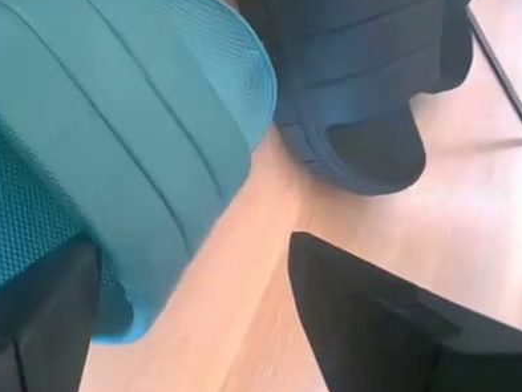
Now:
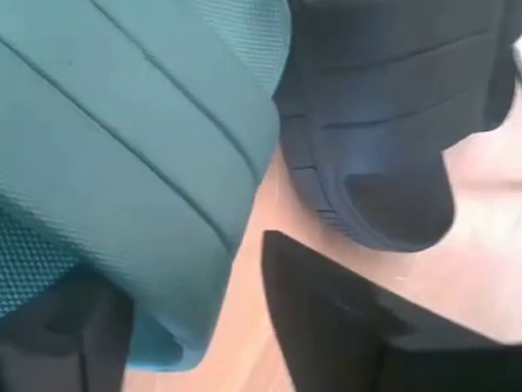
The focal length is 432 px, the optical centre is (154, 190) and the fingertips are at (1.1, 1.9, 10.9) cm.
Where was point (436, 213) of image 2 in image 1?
[408, 157]
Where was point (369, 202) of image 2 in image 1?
[349, 150]
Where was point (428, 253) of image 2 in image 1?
[406, 195]
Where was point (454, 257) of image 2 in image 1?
[433, 204]
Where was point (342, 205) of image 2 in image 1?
[325, 153]
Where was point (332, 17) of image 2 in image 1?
out of view
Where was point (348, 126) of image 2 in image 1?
[325, 84]
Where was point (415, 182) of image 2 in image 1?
[387, 130]
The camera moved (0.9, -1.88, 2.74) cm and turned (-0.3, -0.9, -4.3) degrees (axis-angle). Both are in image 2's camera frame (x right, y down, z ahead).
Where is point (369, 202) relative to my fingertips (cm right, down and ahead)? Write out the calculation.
Same point in image 1: (349, 150)
Lens distortion: small
Without the rotation = (349, 150) rotated by (0.3, 0.9, 4.3) degrees = (360, 163)
Disparity in y = 163 - 202 = -39 px
Pixels from centre = 163 - 190 = -27 px
Depth = (focal length * move down - pixels from centre * move ahead) / disparity = (432 * (-1.88) - (-27) * 2.74) / (-39) = (-812.16 - (-73.98)) / (-39) = -738.18 / (-39) = 18.9 cm
Right of the camera = (x - centre x) * depth / focal length = (369 - 154) * 18.9 / 432 = 9.4 cm
Down from the camera = (y - centre y) * depth / focal length = (202 - 190) * 18.9 / 432 = 0.5 cm
From the fingertips = (right, down, depth) - fingertips = (9.4, 0.5, 18.9) - (1.1, 1.9, 10.9) = (8.3, -1.4, 8.0) cm
Is that point where the fingertips would close? no
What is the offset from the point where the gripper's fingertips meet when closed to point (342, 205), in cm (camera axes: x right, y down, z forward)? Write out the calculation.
Same point in image 1: (325, 153)
Lens distortion: small
Without the rotation = (325, 153) rotated by (0.3, 0.9, 4.3) degrees = (335, 164)
Disparity in y = 164 - 205 = -41 px
Pixels from centre = 164 - 190 = -26 px
Depth = (focal length * move down - pixels from centre * move ahead) / disparity = (432 * (-1.88) - (-26) * 2.74) / (-41) = (-812.16 - (-71.24)) / (-41) = -740.92 / (-41) = 18.1 cm
Right of the camera = (x - centre x) * depth / focal length = (342 - 154) * 18.1 / 432 = 7.9 cm
Down from the camera = (y - centre y) * depth / focal length = (205 - 190) * 18.1 / 432 = 0.6 cm
From the fingertips = (right, down, depth) - fingertips = (7.9, 0.6, 18.1) - (1.1, 1.9, 10.9) = (6.8, -1.3, 7.2) cm
Is that point where the fingertips would close? no
